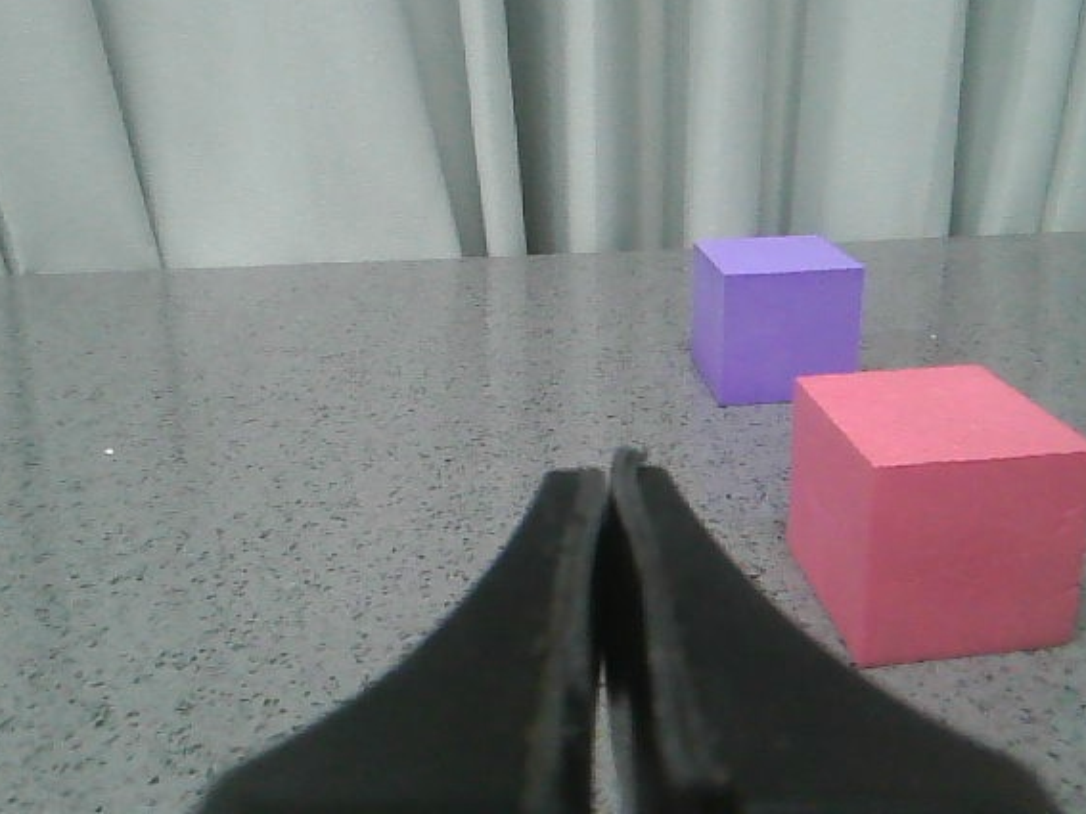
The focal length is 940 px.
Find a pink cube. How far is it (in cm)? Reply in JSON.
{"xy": [943, 497], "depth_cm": 23.5}
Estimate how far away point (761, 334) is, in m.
0.396
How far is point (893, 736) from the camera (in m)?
0.064
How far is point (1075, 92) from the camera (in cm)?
66.6
